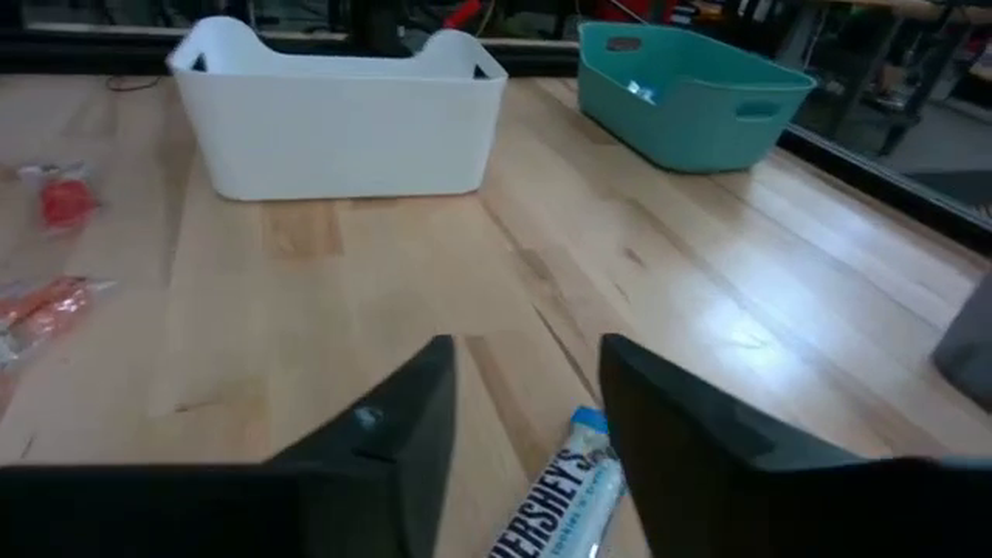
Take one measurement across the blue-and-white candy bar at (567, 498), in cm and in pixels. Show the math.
Real size: about 3.0 cm
Opposite edges: (536, 479), (610, 525)
Size in the image = sqrt((610 - 536)^2 + (525 - 479)^2) = 87 px
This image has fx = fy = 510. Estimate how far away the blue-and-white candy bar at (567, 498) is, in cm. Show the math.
Depth = focal length * real size / size in the image = 510 * 3.0 / 87 = 17.6 cm
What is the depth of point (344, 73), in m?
0.401
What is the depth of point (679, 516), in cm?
7.4
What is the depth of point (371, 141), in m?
0.310
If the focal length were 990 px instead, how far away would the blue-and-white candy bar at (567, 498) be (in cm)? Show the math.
Depth = focal length * real size / size in the image = 990 * 3.0 / 87 = 34.1 cm
